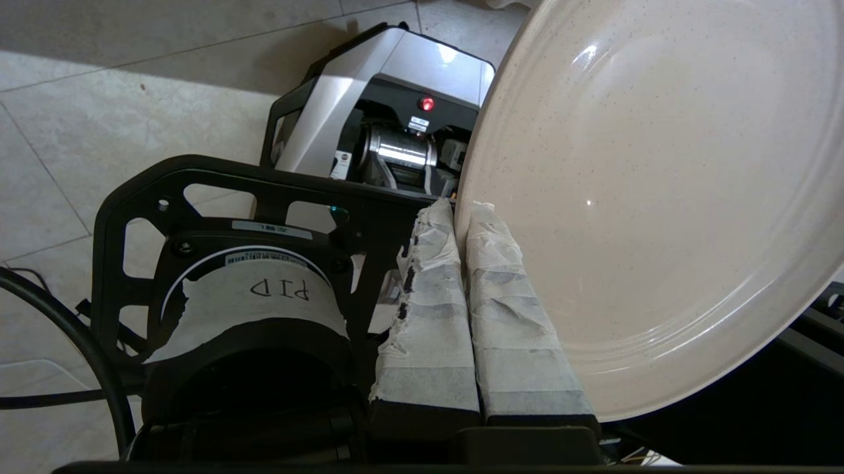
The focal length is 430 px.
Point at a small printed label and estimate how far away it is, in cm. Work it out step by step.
Position in the image: (239, 257)
Edge pixels: (225, 257), (299, 259)
Size in pixels = √((299 - 225)² + (259 - 257)²) = 74 px
Actual size ≈ 3.4 cm
Distance from the camera = focal length · actual size / size in pixels = 430 · 3.4 / 74 = 19.8 cm
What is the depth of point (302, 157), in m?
0.854
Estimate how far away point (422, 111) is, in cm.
89.4
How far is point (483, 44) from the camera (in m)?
1.152
